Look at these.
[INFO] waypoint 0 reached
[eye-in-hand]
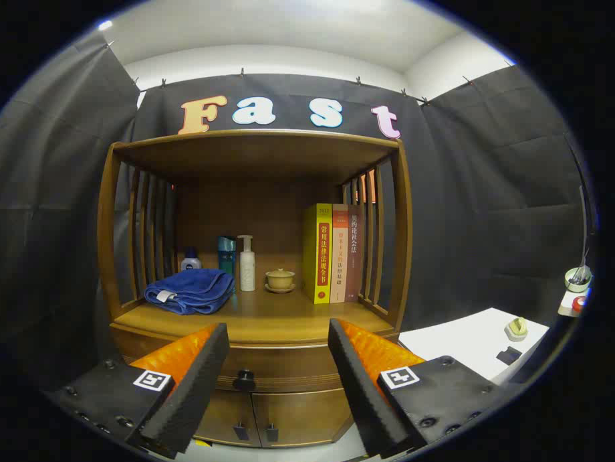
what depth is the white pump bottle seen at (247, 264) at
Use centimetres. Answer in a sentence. The camera sees the white pump bottle seen at (247, 264) at a depth of 60.5 centimetres.
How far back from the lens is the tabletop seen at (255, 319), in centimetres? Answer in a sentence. The tabletop seen at (255, 319) has a depth from the camera of 38.3 centimetres.
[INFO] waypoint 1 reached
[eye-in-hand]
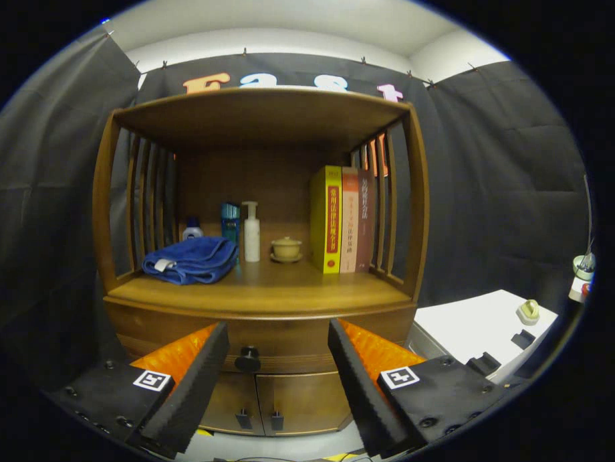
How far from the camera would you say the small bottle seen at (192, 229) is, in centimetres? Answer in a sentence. From the lens, the small bottle seen at (192, 229) is about 53.5 centimetres away.
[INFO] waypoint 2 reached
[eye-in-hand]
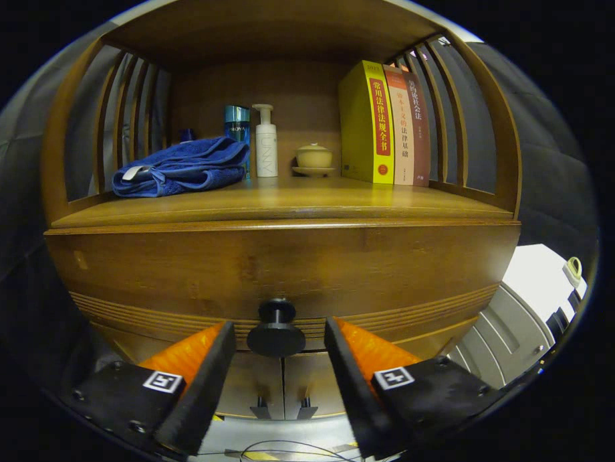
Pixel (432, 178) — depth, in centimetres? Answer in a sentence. Pixel (432, 178) has a depth from the camera of 33.9 centimetres.
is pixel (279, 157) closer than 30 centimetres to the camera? no
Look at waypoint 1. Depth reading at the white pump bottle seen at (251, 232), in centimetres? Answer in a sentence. In camera coordinates, the white pump bottle seen at (251, 232) has a depth of 58.7 centimetres.
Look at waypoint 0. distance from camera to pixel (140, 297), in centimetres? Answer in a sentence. Measured from the camera, pixel (140, 297) is 35.0 centimetres away.
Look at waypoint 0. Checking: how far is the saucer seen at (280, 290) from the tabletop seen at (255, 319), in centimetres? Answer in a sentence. Measured point to point, the saucer seen at (280, 290) and the tabletop seen at (255, 319) are 19.5 centimetres apart.
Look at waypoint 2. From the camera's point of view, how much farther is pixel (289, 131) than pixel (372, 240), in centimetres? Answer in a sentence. From the camera, pixel (289, 131) is more distant than pixel (372, 240) by 30.3 centimetres.
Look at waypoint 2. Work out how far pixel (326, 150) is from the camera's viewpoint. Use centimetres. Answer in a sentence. The camera sees pixel (326, 150) at a depth of 41.0 centimetres.
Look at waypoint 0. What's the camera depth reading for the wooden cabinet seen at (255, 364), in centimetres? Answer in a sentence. The camera depth at the wooden cabinet seen at (255, 364) is 27.9 centimetres.
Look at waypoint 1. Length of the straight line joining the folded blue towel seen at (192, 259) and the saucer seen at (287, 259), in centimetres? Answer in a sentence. Measured point to point, the folded blue towel seen at (192, 259) and the saucer seen at (287, 259) are 26.2 centimetres apart.
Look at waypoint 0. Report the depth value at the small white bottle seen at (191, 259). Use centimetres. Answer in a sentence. Looking through the camera, the small white bottle seen at (191, 259) is about 53.9 centimetres away.
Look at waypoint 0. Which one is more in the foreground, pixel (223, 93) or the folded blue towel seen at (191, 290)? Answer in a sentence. Out of pixel (223, 93) and the folded blue towel seen at (191, 290), closest to the camera is the folded blue towel seen at (191, 290).
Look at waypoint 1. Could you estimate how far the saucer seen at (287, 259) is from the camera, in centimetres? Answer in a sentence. The range from the camera to the saucer seen at (287, 259) is 56.6 centimetres.
